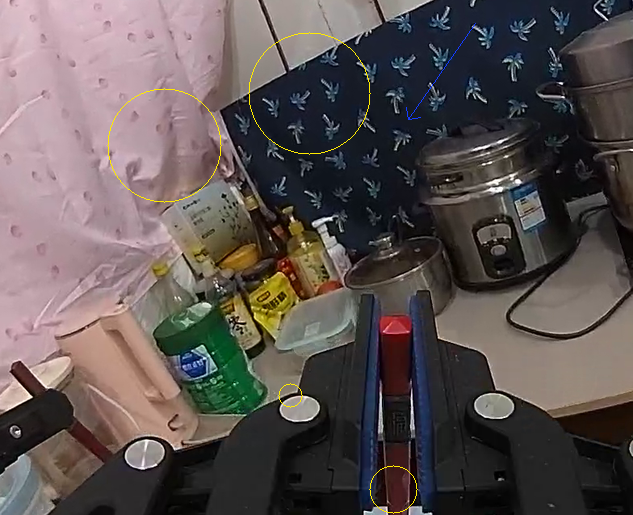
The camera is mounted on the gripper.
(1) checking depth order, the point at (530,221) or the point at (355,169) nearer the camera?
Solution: the point at (530,221)
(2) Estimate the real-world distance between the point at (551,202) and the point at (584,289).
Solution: 16.2cm
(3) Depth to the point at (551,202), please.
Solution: 77.3cm
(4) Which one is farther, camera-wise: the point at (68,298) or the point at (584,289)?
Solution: the point at (68,298)
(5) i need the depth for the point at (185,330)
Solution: 77.1cm
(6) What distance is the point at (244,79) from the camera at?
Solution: 128.5cm
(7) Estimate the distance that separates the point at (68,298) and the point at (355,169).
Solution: 71.0cm
